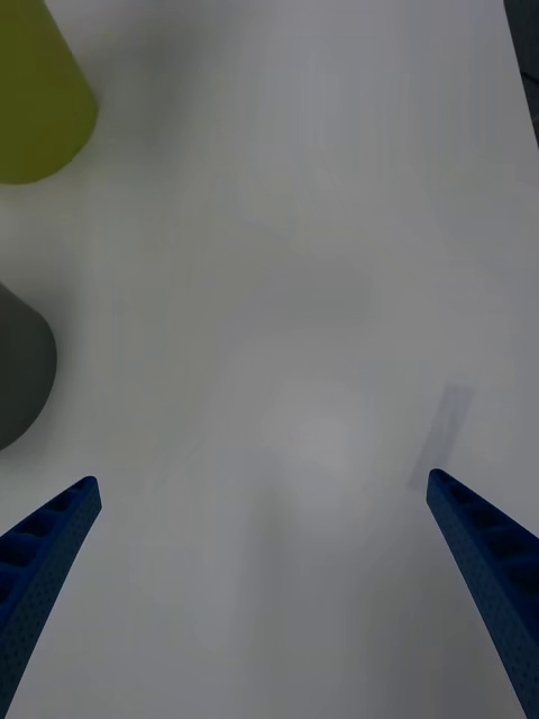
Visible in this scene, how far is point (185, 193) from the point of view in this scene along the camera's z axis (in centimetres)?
44.6

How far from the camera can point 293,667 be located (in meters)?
0.293

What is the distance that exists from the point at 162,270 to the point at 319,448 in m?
0.224

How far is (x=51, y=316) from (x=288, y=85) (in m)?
0.340

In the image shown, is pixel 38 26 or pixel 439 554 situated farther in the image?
pixel 38 26

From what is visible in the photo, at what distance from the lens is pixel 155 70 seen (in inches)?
19.86

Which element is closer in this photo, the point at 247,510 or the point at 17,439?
the point at 247,510

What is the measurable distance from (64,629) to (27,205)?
0.420m

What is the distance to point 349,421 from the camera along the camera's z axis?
1.128 ft

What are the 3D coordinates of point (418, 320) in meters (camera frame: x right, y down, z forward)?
(0.122, -0.033, 0.358)

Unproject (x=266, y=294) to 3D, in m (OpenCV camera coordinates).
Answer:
(-0.001, -0.059, 0.391)

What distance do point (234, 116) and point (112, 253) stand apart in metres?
0.194

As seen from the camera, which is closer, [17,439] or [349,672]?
[349,672]

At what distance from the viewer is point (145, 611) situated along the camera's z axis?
0.328 m

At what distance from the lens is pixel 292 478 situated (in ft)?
1.110

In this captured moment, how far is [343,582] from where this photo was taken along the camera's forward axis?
306 millimetres

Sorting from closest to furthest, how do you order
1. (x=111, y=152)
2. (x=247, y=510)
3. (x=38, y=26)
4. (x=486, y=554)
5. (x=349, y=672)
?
(x=486, y=554)
(x=349, y=672)
(x=247, y=510)
(x=38, y=26)
(x=111, y=152)

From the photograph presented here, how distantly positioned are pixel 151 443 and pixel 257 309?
146 mm

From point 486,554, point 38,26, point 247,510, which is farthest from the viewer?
point 38,26

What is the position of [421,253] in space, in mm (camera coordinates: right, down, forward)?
(131, -93, 376)

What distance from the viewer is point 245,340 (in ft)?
1.253

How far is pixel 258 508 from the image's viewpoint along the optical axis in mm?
336

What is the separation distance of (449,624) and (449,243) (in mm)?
288
